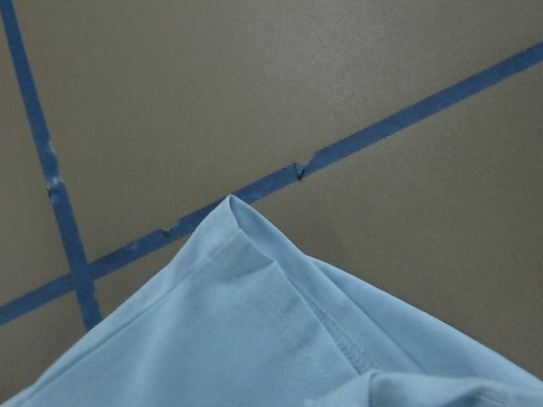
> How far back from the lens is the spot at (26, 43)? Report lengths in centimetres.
I'd estimate 30.9 centimetres.
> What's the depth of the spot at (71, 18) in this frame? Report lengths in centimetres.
That's 30.9 centimetres.
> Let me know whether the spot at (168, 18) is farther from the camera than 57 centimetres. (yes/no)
No.
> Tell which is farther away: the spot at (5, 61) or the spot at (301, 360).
The spot at (5, 61), by depth.
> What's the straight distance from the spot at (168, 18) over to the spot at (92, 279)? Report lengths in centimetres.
Around 16.9 centimetres.
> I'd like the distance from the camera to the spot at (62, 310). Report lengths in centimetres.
It's roughly 23.6 centimetres from the lens.
